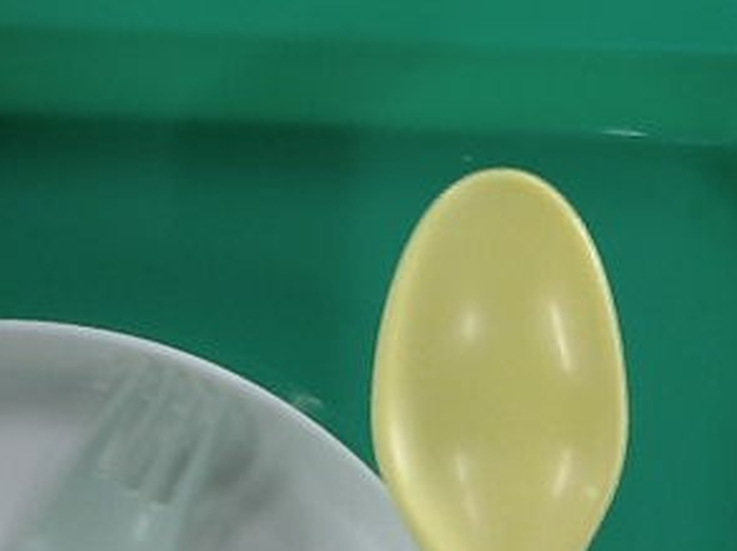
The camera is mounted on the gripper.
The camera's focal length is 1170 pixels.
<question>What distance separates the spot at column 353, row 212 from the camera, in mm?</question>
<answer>214 millimetres</answer>
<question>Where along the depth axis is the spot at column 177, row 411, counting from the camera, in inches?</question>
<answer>7.9 inches</answer>
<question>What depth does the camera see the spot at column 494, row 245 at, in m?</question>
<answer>0.161 metres</answer>
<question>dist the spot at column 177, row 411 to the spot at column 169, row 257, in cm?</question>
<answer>3.0 centimetres</answer>
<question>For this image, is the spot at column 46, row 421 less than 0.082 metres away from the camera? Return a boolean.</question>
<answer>False</answer>
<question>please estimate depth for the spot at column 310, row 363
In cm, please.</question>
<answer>21.5 centimetres</answer>
